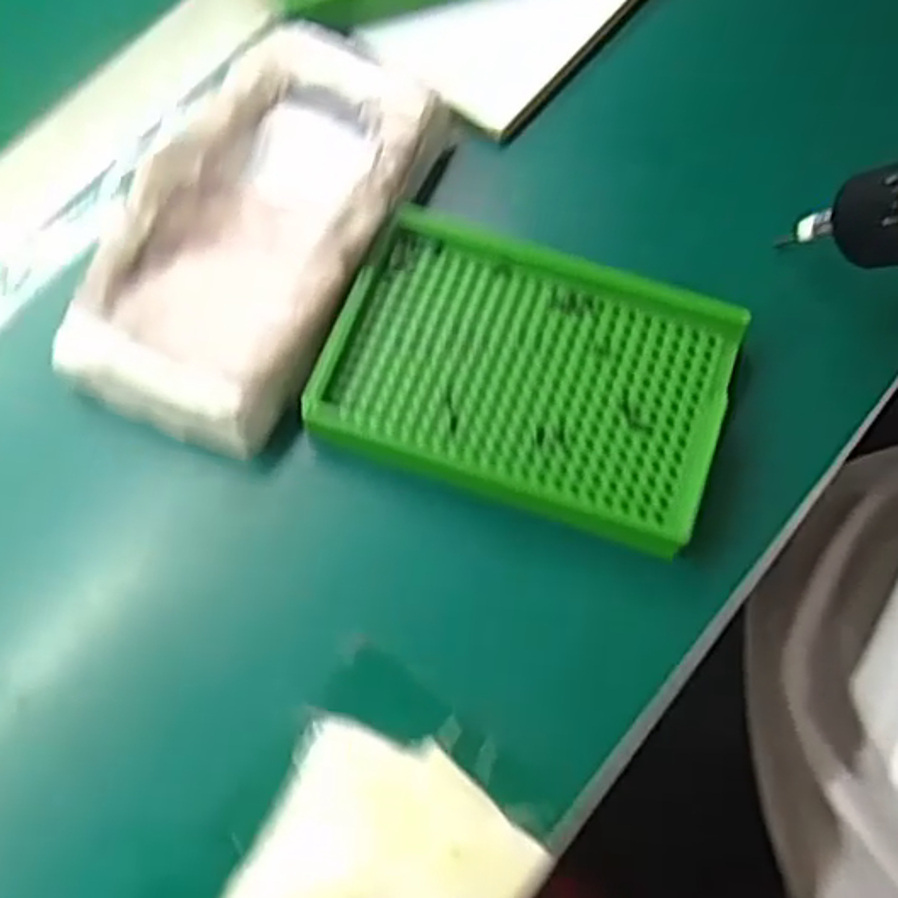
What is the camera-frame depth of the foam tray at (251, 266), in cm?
37.6
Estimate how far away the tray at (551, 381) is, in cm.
36.1
